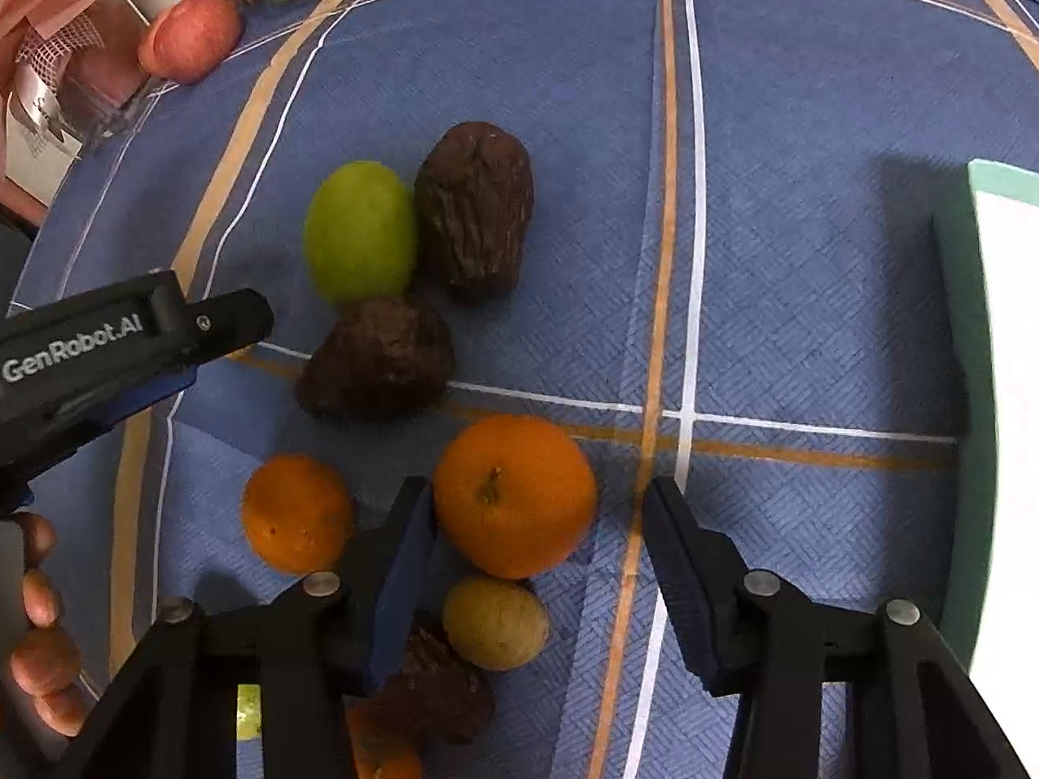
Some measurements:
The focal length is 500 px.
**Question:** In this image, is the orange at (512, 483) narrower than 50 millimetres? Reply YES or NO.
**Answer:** YES

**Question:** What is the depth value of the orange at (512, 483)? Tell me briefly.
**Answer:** The range from the camera to the orange at (512, 483) is 105 millimetres.

